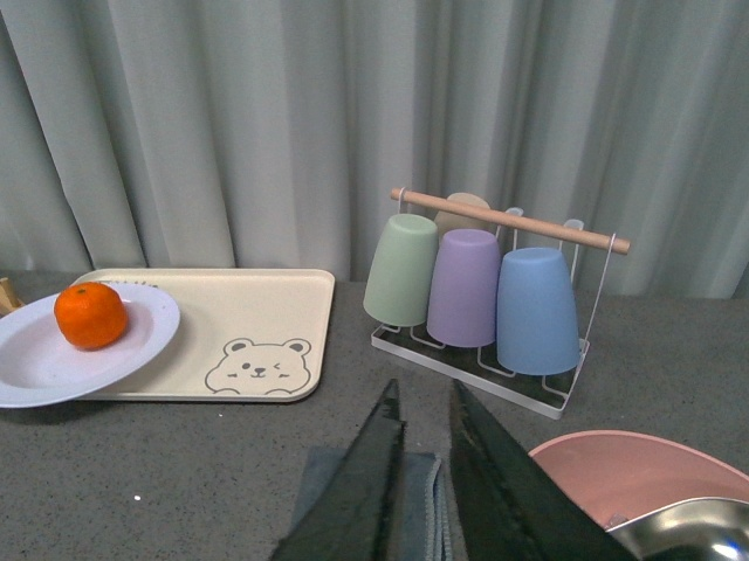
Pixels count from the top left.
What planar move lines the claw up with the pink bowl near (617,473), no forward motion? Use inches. right: 6.6, down: 8.5
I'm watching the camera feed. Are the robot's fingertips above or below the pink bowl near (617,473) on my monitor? above
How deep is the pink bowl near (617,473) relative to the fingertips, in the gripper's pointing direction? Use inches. 5.8
